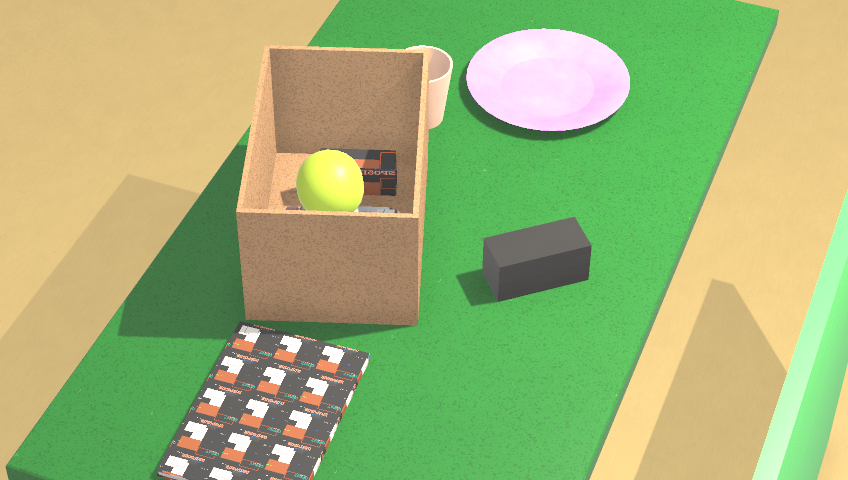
> depth of the plate at pixel (548, 79)
Use m. Just the number.
2.41
> Compute the depth of the block at pixel (536, 259) in camera coordinates. Use m. Just the number.
2.09
> Based on this photo, what's the distance between the plate at pixel (548, 79) and the block at pixel (536, 259) (m)? Just the number.
0.40
> In this picture, how far from the camera is the point at (477, 126) (m)? Just the number.
2.34
